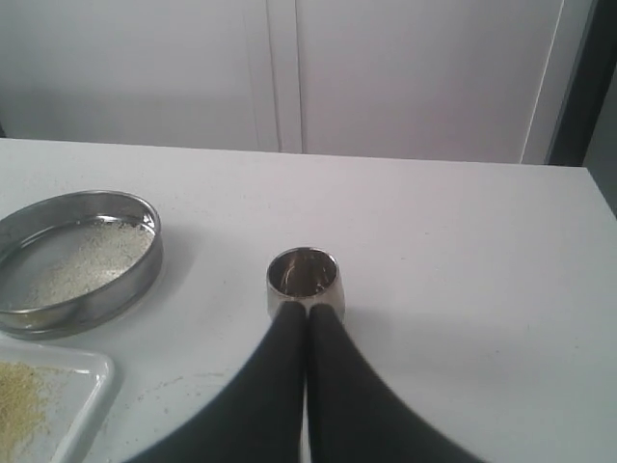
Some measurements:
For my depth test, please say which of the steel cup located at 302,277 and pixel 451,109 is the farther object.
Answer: pixel 451,109
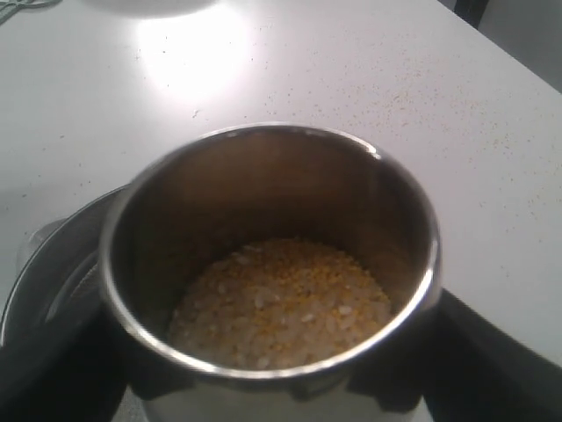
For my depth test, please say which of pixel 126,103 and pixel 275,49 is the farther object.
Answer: pixel 275,49
